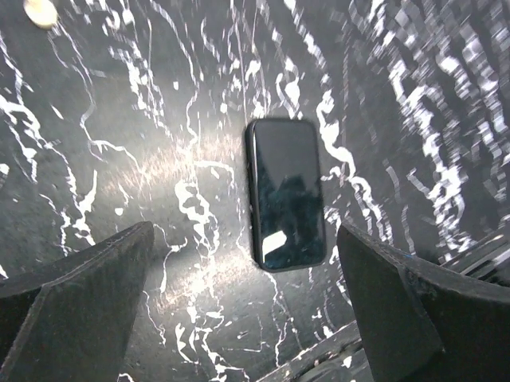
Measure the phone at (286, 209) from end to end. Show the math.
Real span ≈ 14.8 cm
Edges: (280, 119), (291, 268)
Span in the image = √((291 - 280)² + (268 - 119)²) = 149 px
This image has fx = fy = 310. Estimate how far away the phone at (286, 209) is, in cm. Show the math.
Depth = focal length × real span / span in the image = 310 × 14.8 / 149 = 30.8 cm
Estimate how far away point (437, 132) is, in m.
0.40
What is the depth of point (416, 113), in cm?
38.6
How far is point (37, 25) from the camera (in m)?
0.26
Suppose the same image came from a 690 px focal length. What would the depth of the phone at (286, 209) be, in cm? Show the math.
Depth = focal length × real span / span in the image = 690 × 14.8 / 149 = 68.5 cm
